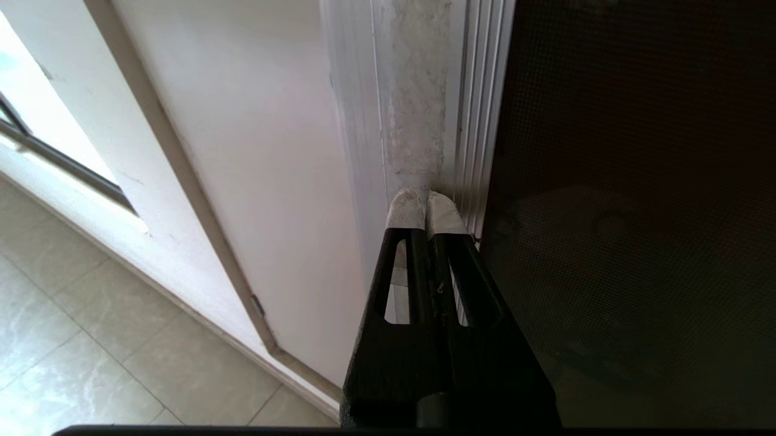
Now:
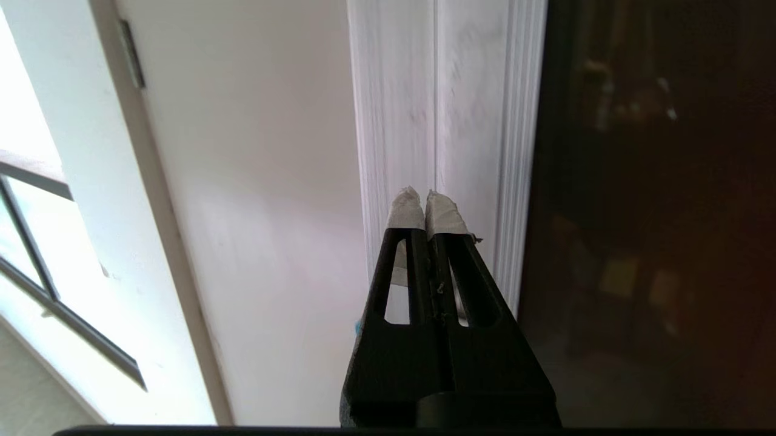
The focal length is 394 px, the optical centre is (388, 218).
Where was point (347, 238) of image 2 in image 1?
out of view
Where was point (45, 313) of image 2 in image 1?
[20, 149]
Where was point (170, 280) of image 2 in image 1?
[116, 67]
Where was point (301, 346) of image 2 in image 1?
[274, 126]
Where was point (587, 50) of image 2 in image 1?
out of view
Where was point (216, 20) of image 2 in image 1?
out of view
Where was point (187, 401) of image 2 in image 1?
[173, 215]
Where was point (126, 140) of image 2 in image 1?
out of view
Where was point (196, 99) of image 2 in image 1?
out of view
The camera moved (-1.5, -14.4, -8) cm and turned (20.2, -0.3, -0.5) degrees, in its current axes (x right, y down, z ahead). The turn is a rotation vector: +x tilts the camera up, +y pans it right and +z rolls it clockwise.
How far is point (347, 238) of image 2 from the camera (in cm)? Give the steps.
Match in image 1: out of view, so can't triangulate
Depth by eye ≈ 49.6 cm
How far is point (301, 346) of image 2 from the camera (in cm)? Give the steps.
Match in image 1: (274, 126)
Lens distortion: small
Without the rotation = (274, 126) rotated by (-20.2, 0.3, 0.5) degrees = (279, 266)
Parallax in y = 266 − 346 = -80 px
Pixels from centre = 266 − 218 = 48 px
Depth = (focal length × move down − pixels from centre × move ahead) ÷ parallax = (394 × (-14.4) − 48 × (-8)) ÷ (-80) = (-5673.6 − (-384)) ÷ (-80) = -5289.6 ÷ (-80) = 66.1 cm
